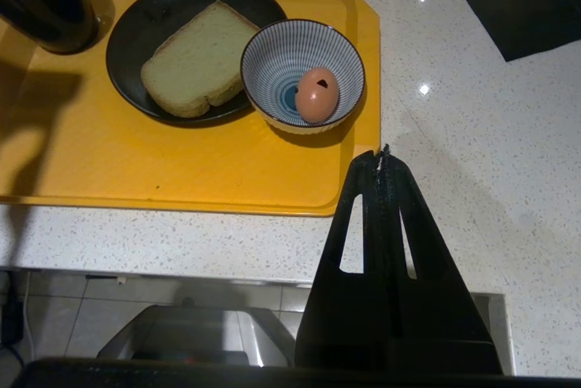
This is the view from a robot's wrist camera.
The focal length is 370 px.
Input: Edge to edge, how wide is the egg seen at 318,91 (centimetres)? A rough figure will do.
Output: 4 centimetres
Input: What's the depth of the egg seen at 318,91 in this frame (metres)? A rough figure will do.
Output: 0.34 metres
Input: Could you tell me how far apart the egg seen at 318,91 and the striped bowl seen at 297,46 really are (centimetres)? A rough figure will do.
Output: 6 centimetres
